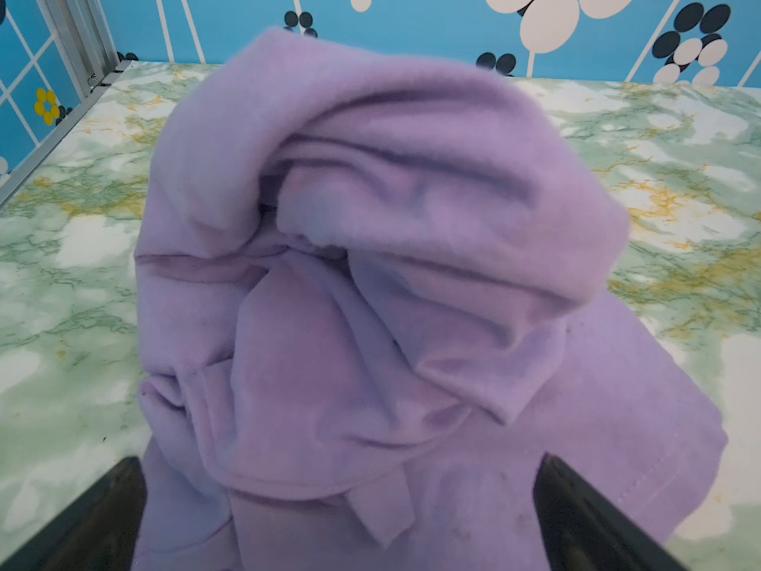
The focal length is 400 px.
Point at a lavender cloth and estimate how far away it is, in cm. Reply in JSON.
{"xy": [378, 470], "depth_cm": 12.1}
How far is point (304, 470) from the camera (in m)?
0.117
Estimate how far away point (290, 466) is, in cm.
11.6
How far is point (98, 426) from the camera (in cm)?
16.8
